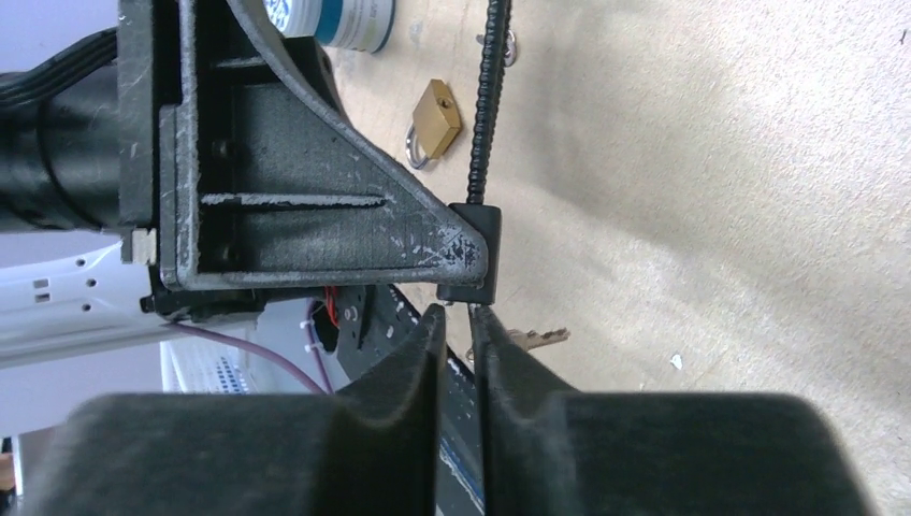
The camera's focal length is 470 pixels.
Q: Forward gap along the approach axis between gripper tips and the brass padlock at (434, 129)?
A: The approach-axis offset between the TCP and the brass padlock at (434, 129) is 0.157 meters.
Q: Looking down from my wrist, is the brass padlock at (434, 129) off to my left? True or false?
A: True
